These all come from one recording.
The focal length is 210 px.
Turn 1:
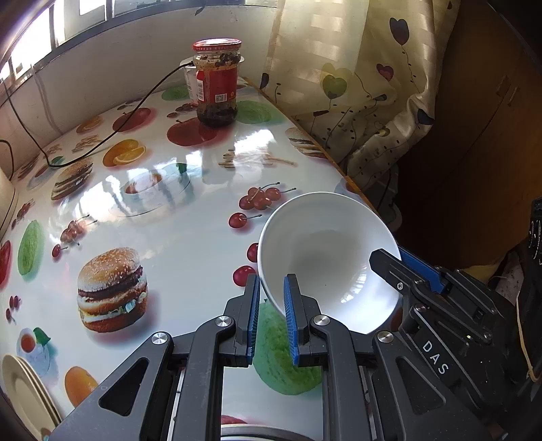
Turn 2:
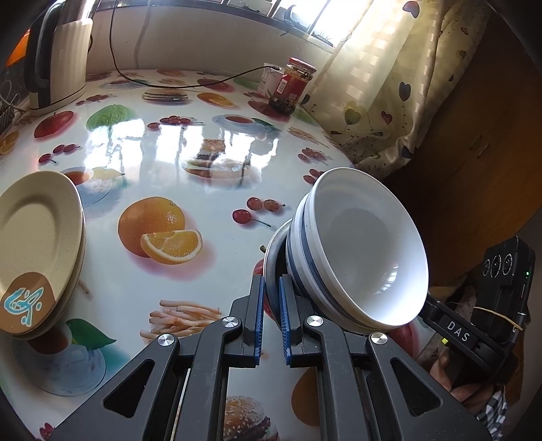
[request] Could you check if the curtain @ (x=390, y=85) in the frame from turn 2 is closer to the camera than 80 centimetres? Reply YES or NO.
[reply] YES
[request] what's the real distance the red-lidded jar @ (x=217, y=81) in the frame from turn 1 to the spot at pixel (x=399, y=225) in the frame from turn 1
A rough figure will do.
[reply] Looks like 74 centimetres.
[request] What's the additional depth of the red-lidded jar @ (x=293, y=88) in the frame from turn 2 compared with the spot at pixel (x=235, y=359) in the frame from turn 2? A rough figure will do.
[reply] 31 centimetres more distance.
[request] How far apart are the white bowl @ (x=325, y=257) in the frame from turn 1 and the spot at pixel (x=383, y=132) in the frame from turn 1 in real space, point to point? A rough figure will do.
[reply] 37 centimetres
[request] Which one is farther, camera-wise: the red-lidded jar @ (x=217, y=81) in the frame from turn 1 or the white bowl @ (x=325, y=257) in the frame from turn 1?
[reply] The red-lidded jar is deeper.
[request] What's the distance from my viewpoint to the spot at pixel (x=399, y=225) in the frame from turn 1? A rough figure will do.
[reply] 67 centimetres, roughly.
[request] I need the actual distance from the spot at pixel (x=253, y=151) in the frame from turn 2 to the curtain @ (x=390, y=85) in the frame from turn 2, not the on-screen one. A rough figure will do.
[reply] About 59 centimetres.
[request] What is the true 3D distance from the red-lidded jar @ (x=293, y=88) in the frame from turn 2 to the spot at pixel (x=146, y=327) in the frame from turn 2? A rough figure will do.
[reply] approx 48 centimetres
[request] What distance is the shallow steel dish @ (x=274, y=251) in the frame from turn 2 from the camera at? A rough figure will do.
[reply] Close to 13 centimetres.
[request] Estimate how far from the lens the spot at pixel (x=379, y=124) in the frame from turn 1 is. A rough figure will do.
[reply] 39 centimetres or so.
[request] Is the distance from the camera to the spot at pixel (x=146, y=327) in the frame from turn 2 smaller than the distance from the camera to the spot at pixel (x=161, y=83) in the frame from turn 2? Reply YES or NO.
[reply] YES
